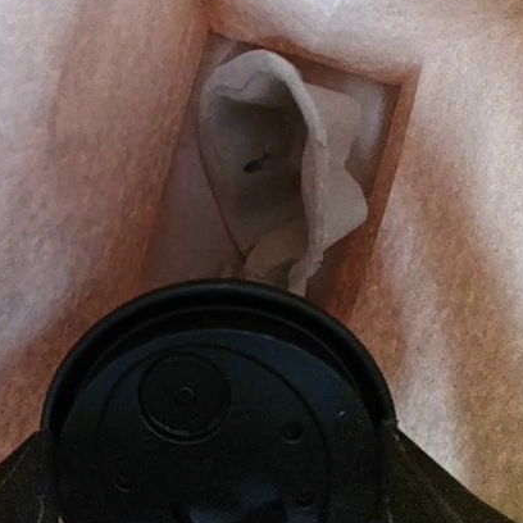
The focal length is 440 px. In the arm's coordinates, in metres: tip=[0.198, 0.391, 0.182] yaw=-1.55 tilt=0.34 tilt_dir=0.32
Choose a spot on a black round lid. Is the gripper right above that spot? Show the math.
Black round lid: at (213, 415)
Where the gripper would land: (214, 457)
Gap right in the image ≈ 0.000 m
Gap up in the image ≈ 0.014 m
Image right, in the arm's axes = (cos(yaw), sin(yaw)) = (cos(-1.55), sin(-1.55)) = (0.021, -1.000)
Image up, in the arm's axes = (-sin(yaw), cos(yaw)) = (1.000, 0.021)
Move = gap right × image right + gap up × image up = 0.000 × (0.021, -1.000) + 0.014 × (1.000, 0.021) = (0.014, 0.000) m
Goal = tip + move = (0.198, 0.391) + (0.014, 0.000) = (0.212, 0.391) m
Distance to move = √(0.014² + 0.000²) = 0.014 m
Lined up (within 0.02 m)? 0.014 < 0.02, so yes
